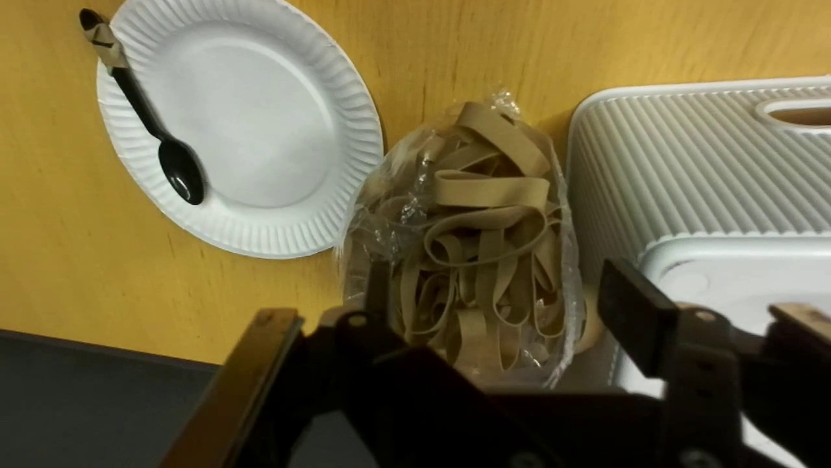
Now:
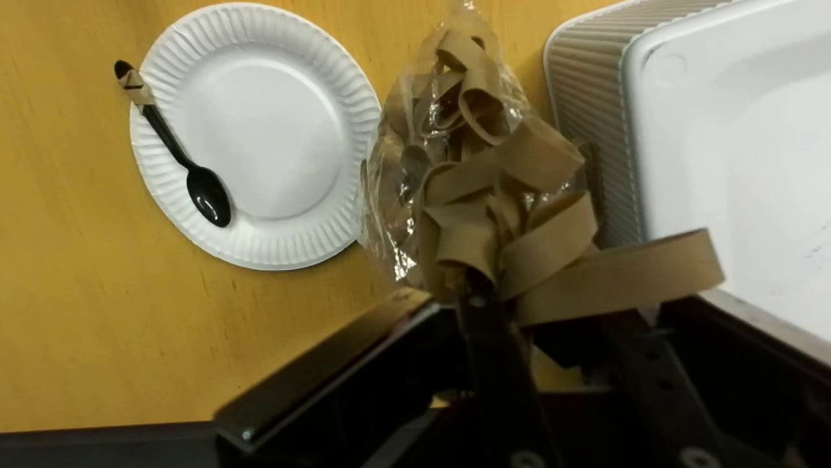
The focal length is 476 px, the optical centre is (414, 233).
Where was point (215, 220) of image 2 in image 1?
[188, 199]
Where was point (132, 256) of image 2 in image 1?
[95, 204]
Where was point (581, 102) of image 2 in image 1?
[593, 218]
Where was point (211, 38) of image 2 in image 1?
[197, 8]
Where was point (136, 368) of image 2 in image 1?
[96, 300]
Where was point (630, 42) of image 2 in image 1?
[658, 240]
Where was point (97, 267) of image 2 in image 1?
[57, 205]
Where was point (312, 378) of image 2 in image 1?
on the gripper
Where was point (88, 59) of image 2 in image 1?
out of view
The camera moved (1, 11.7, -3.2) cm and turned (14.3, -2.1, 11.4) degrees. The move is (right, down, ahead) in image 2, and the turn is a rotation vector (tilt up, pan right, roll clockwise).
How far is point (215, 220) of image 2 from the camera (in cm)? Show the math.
Match in image 1: (188, 199)
Lens distortion: small
Without the rotation = (188, 199) rotated by (-14.3, 2.1, -11.4) degrees = (213, 362)
Disparity in y = 362 - 220 = 142 px
Pixels from centre = 362 - 233 = 129 px
Depth = (focal length * move down - pixels from centre * move ahead) / disparity = (476 * 11.7 - 129 * (-3.2)) / 142 = (5569.2 - (-412.8)) / 142 = 5982 / 142 = 42.1 cm
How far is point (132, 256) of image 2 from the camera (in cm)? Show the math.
Match in image 1: (95, 204)
Lens distortion: small
Without the rotation = (95, 204) rotated by (-14.3, 2.1, -11.4) degrees = (122, 386)
Disparity in y = 386 - 256 = 130 px
Pixels from centre = 386 - 233 = 153 px
Depth = (focal length * move down - pixels from centre * move ahead) / disparity = (476 * 11.7 - 153 * (-3.2)) / 130 = (5569.2 - (-489.6)) / 130 = 6058.8 / 130 = 46.6 cm
